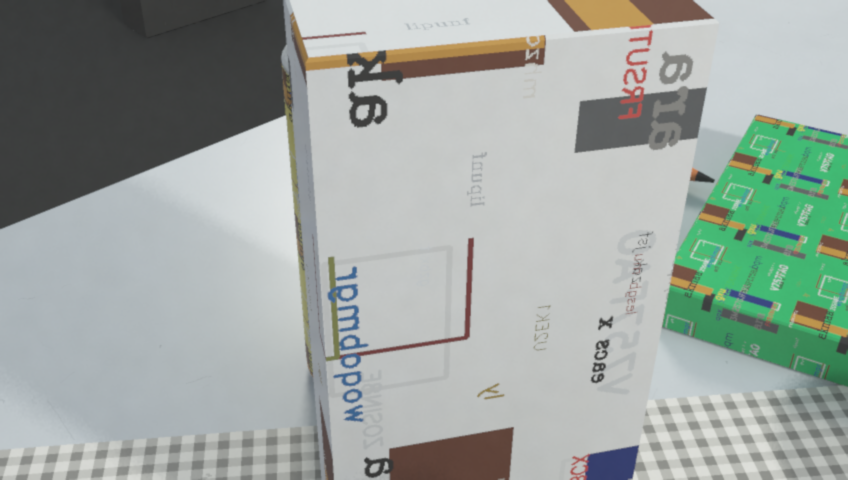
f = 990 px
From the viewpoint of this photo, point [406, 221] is 23.0 centimeters away.
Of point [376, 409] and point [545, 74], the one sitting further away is point [376, 409].
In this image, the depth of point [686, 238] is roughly 41.8 centimeters.
